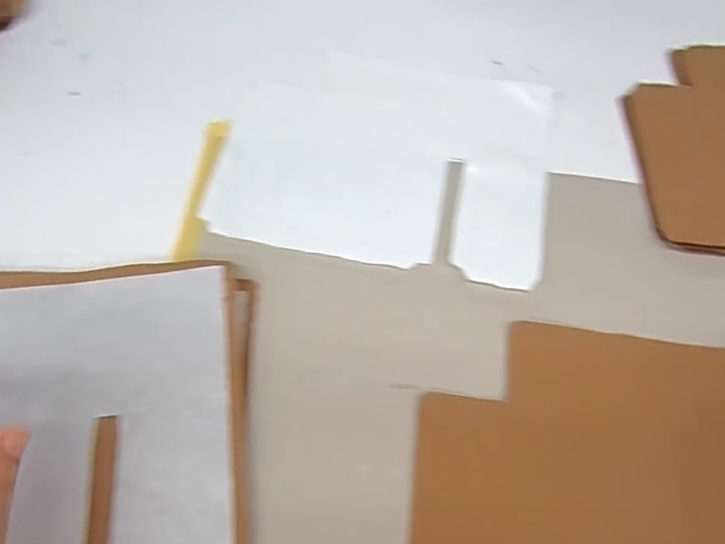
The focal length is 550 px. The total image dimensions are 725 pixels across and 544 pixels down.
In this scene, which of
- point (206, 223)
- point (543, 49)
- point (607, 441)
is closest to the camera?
point (607, 441)

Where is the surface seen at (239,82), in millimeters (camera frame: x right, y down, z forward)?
(-96, -148, 430)

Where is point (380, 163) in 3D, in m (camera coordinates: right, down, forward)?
(0.013, -0.080, 0.406)

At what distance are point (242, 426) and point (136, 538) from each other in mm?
74

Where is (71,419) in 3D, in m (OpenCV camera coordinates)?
(-0.161, 0.081, 0.306)

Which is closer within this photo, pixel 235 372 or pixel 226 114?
pixel 235 372

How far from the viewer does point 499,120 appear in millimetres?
424

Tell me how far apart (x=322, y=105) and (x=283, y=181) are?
0.074 metres

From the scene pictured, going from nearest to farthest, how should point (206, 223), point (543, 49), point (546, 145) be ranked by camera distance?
point (206, 223), point (546, 145), point (543, 49)

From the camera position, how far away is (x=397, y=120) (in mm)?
422

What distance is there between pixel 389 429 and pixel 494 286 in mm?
116

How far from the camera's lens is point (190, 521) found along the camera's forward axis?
0.936 ft

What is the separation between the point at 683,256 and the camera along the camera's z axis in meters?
0.386

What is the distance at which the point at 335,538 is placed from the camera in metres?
0.293

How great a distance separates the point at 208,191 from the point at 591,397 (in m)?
0.288

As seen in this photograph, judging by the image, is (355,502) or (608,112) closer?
(355,502)

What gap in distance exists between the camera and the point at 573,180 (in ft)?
1.329

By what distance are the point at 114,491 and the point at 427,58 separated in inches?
15.23

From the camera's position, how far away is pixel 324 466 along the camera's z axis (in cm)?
31.1

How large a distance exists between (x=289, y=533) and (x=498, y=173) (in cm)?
27.5

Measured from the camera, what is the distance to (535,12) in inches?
19.67

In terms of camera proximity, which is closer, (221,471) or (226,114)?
(221,471)

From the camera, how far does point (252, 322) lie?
34.5 cm
